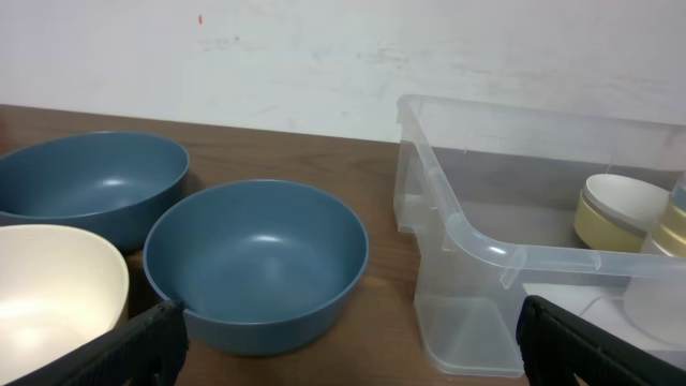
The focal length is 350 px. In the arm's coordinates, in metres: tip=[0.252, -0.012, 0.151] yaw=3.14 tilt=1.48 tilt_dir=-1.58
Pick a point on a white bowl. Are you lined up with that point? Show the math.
White bowl: pixel (627, 199)
Where the gripper would land if lowered straight down: below the picture
Gap right in the picture ≈ 0.335 m
Gap up in the picture ≈ 0.268 m
Picture right, in the arm's axes = (cos(yaw), sin(yaw)) = (cos(3.14), sin(3.14)) = (-1.000, 0.002)
Picture up, in the arm's axes = (-sin(yaw), cos(yaw)) = (-0.002, -1.000)
Move = gap right × picture right + gap up × picture up = 0.335 × (-1.000, 0.002) + 0.268 × (-0.002, -1.000) = (-0.336, -0.267) m
New position = tip + move = (0.252, -0.012) + (-0.336, -0.267) = (-0.084, -0.279) m
Distance to move = √((-0.336)² + (-0.267)²) = 0.429 m
Lined up (within 0.02 m)? 0.429 ≥ 0.02, so no
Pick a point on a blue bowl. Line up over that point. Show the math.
Blue bowl: pixel (255, 252)
Where the gripper would land if lowered straight down: below the picture
Gap right in the picture ≈ -0.066 m
Gap up in the picture ≈ 0.198 m
Picture right, in the arm's axes = (cos(yaw), sin(yaw)) = (cos(3.14), sin(3.14)) = (-1.000, 0.002)
Picture up, in the arm's axes = (-sin(yaw), cos(yaw)) = (-0.002, -1.000)
Move = gap right × picture right + gap up × picture up = -0.066 × (-1.000, 0.002) + 0.198 × (-0.002, -1.000) = (0.066, -0.198) m
New position = tip + move = (0.252, -0.012) + (0.066, -0.198) = (0.318, -0.210) m
Distance to move = √(0.066² + (-0.198)²) = 0.209 m
Lined up before the move (within 0.02 m)? 0.209 ≥ 0.02, so no
